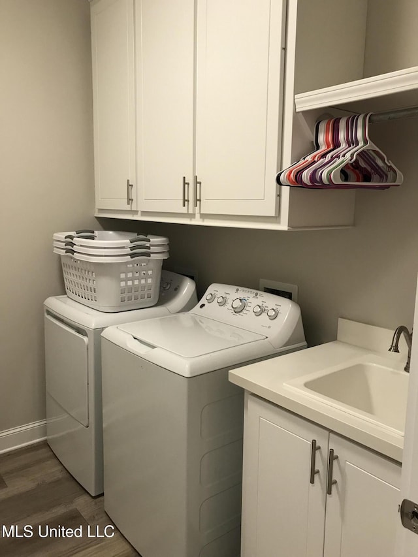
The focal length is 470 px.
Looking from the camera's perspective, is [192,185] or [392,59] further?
[192,185]

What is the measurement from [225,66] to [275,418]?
1.28 metres

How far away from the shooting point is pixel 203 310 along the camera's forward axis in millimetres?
2271

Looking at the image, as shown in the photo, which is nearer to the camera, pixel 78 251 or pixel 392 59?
pixel 392 59

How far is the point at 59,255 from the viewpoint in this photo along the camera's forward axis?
8.96 feet

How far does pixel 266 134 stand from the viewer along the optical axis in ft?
5.40

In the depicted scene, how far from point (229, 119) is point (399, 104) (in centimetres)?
59

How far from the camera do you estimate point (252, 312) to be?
205 centimetres

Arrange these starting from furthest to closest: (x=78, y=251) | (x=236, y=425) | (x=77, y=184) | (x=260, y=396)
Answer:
(x=77, y=184) → (x=78, y=251) → (x=236, y=425) → (x=260, y=396)

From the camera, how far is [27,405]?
107 inches

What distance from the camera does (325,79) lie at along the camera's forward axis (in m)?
1.64

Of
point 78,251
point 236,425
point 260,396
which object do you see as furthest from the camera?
point 78,251

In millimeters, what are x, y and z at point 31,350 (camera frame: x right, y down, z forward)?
(-1017, 414, 2707)

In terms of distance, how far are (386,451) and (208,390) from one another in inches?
26.2

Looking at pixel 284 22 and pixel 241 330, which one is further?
pixel 241 330

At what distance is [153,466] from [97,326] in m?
0.67

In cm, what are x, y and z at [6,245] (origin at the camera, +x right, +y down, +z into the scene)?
(-108, -18, 254)

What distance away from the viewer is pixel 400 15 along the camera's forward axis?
165 centimetres

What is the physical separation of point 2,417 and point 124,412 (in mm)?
1121

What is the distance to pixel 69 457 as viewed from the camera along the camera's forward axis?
245cm

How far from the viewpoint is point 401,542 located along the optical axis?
827mm

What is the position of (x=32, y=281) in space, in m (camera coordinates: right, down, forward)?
(-0.99, 0.02, 2.65)

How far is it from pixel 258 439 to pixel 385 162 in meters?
1.00
